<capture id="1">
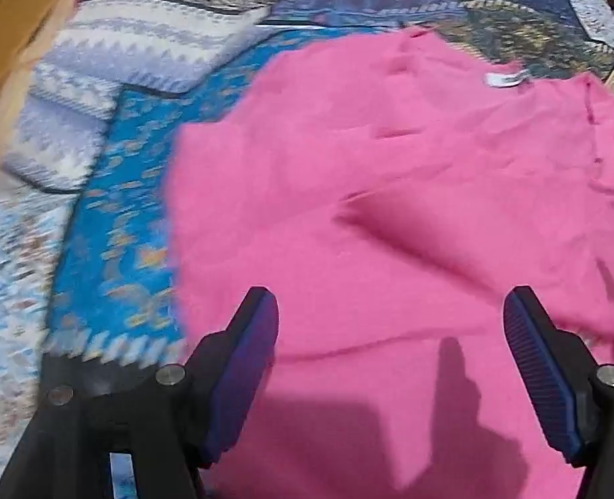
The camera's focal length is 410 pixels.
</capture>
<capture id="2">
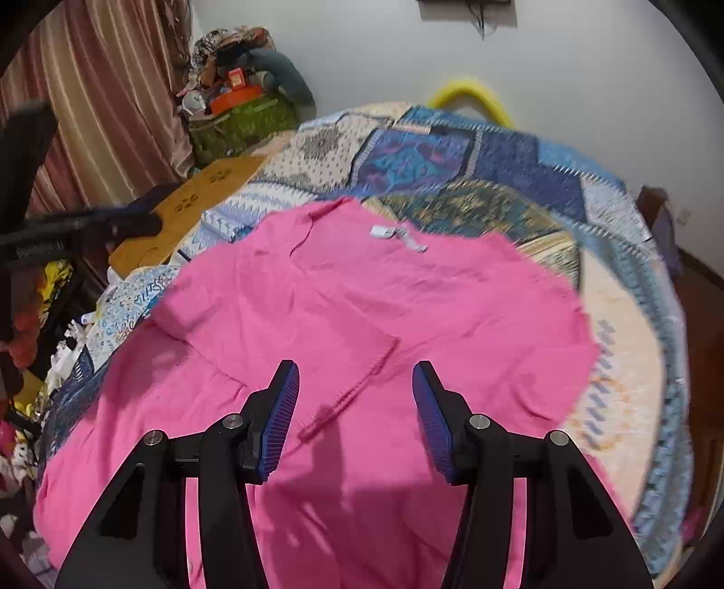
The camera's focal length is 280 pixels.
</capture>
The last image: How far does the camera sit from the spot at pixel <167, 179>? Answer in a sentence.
The depth is 129.7 cm.

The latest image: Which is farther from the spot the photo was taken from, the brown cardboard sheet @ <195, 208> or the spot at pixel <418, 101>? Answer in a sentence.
The spot at pixel <418, 101> is further.

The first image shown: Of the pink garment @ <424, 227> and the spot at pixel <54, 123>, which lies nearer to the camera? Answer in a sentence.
Pretty sure it's the pink garment @ <424, 227>.

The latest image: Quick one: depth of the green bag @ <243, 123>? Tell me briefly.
Roughly 114.1 cm from the viewpoint.

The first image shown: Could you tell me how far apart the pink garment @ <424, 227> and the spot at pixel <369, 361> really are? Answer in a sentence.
The distance is about 6.7 cm.

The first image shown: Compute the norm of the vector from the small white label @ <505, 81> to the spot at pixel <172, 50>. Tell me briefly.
Straight line: 29.7 cm.

